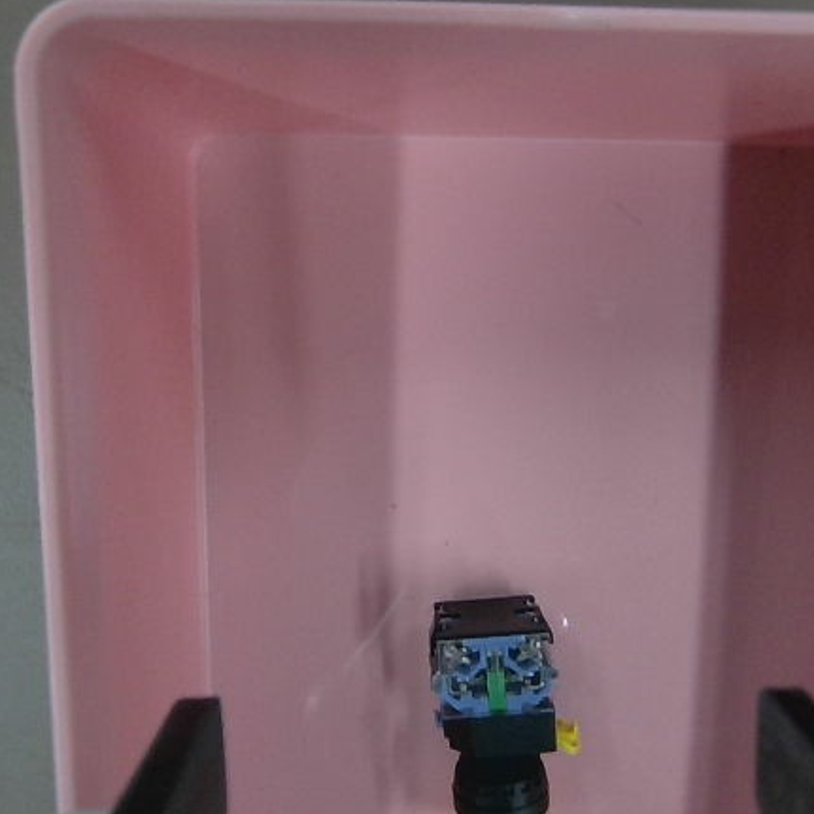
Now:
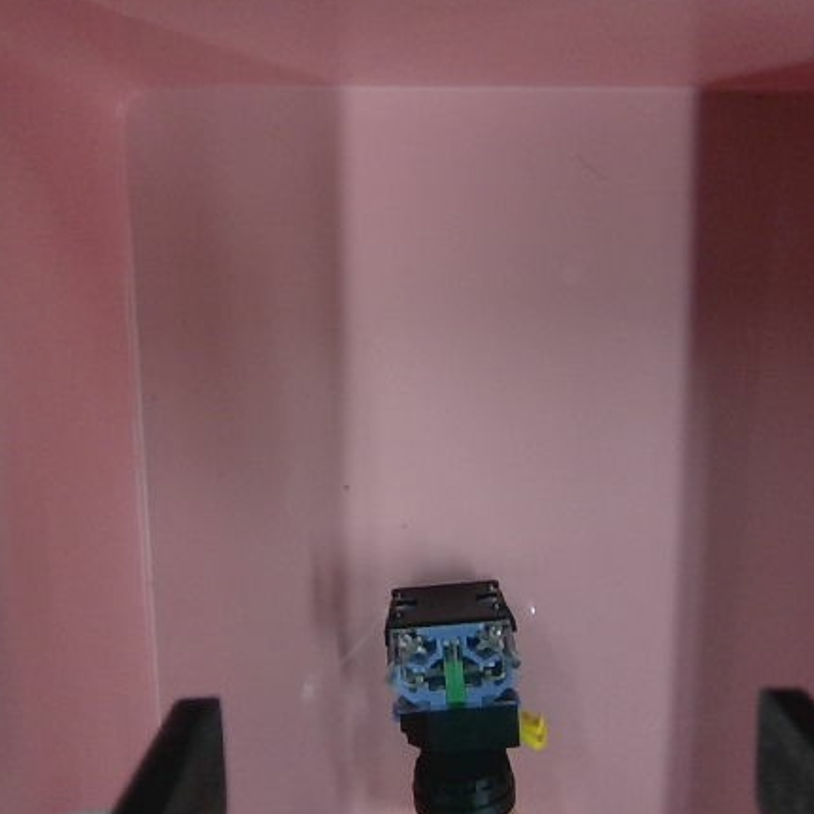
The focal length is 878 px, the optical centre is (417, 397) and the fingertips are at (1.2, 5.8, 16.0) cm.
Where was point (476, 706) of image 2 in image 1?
[516, 713]
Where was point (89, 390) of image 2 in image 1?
[164, 410]
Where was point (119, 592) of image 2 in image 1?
[181, 602]
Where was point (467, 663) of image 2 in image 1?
[508, 673]
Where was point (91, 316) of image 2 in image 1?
[167, 341]
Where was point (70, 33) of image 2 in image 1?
[167, 91]
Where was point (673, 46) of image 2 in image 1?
[705, 105]
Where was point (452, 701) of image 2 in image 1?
[493, 708]
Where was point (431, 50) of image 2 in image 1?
[488, 109]
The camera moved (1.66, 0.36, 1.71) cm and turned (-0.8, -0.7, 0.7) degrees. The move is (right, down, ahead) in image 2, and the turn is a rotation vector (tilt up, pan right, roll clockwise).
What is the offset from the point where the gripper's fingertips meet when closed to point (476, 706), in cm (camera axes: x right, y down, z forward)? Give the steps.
Match in image 1: (516, 713)
Lens distortion: small
Corrected for the turn = (516, 713) rotated by (0.8, 0.7, -0.7) degrees = (530, 698)
Parallax in x = 530 − 476 = 54 px
Pixels from centre = 530 − 417 = 113 px
Depth = (focal length × move right − pixels from centre × move ahead) ÷ parallax = (878 × 1.66 − 113 × 1.71) ÷ 54 = (1457.48 − 193.23) ÷ 54 = 1264.25 ÷ 54 = 23.4 cm
Right of the camera = (x − centre x) × depth ÷ focal length = (476 − 417) × 23.4 ÷ 878 = 1.6 cm
Down from the camera = (y − centre y) × depth ÷ focal length = (706 − 397) × 23.4 ÷ 878 = 8.2 cm
From the fingertips = (right, down, depth) − fingertips = (1.6, 8.2, 23.4) − (1.2, 5.8, 16.0) = (0.4, 2.4, 7.4) cm
Between the fingers? no
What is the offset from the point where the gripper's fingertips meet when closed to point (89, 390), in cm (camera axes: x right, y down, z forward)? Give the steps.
Match in image 1: (164, 410)
Lens distortion: small
Corrected for the turn = (164, 410) rotated by (0.8, 0.7, -0.7) degrees = (176, 401)
Parallax in x = 176 − 89 = 87 px
Pixels from centre = 176 − 417 = -241 px
Depth = (focal length × move right − pixels from centre × move ahead) ÷ parallax = (878 × 1.66 − (-241) × 1.71) ÷ 87 = (1457.48 − (-412.11)) ÷ 87 = 1869.59 ÷ 87 = 21.5 cm
Right of the camera = (x − centre x) × depth ÷ focal length = (89 − 417) × 21.5 ÷ 878 = -8.0 cm
Down from the camera = (y − centre y) × depth ÷ focal length = (390 − 397) × 21.5 ÷ 878 = -0.2 cm
From the fingertips = (right, down, depth) − fingertips = (-8.0, -0.2, 21.5) − (1.2, 5.8, 16.0) = (-9.2, -6.0, 5.5) cm
Between the fingers? no
